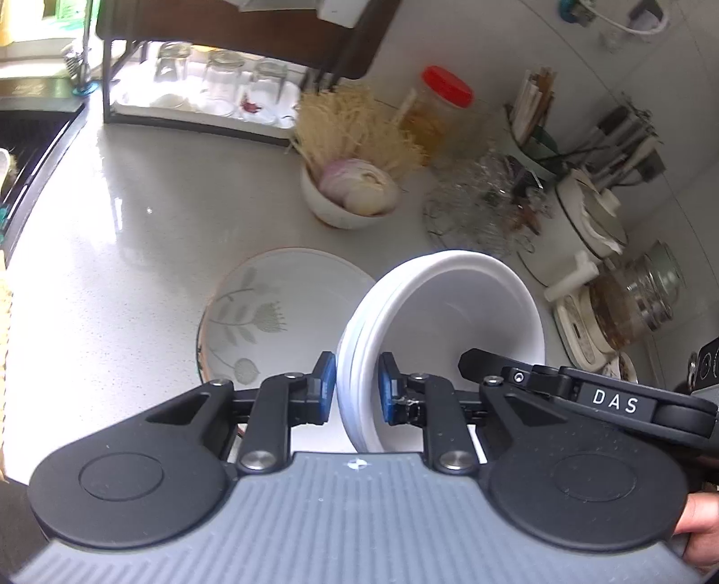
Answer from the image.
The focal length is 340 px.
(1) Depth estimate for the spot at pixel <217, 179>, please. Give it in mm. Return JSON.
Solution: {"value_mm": 359}
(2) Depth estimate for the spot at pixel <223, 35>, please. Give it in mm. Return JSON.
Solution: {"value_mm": 324}
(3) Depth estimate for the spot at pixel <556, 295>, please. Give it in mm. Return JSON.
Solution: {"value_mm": 526}
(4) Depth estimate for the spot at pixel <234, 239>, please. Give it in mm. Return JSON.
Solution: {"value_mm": 335}
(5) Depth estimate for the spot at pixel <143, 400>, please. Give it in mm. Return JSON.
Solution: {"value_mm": 218}
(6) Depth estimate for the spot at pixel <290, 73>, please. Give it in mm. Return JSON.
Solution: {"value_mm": 439}
